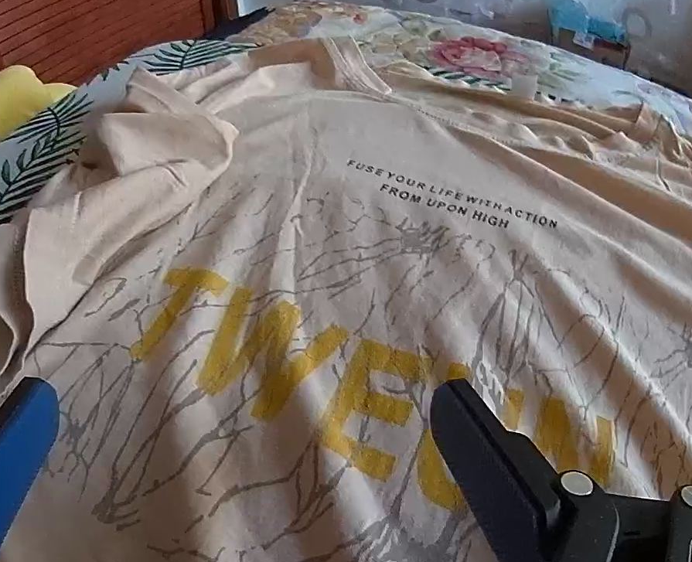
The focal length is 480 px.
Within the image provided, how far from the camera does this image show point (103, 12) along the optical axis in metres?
0.808

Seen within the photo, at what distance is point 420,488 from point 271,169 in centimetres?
17.3

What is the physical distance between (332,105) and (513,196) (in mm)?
130

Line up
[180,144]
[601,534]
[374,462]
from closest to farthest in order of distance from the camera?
[601,534], [374,462], [180,144]

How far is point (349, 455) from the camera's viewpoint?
0.142 m

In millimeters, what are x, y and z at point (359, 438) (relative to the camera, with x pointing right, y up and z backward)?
(5, -49, -147)

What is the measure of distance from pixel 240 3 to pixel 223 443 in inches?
92.26

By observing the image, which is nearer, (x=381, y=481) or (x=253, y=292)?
(x=381, y=481)

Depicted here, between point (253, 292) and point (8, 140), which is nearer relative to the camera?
point (253, 292)

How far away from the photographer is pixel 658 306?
6.68 inches

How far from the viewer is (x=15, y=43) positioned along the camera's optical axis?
25.01 inches

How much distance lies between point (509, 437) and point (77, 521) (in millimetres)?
126

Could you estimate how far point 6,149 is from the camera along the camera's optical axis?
0.273 m

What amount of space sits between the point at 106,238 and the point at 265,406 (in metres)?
0.112

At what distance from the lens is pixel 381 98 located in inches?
11.73

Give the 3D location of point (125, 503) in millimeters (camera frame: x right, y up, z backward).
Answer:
(-65, -71, -127)

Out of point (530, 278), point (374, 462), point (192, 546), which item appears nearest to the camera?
point (192, 546)

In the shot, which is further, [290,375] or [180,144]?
[180,144]

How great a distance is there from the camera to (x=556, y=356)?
152 millimetres

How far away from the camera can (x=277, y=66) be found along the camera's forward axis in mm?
311

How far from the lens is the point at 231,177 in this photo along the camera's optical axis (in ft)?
0.781

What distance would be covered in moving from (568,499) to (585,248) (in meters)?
0.155

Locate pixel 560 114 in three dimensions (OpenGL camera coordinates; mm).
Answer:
(149, 107, -289)
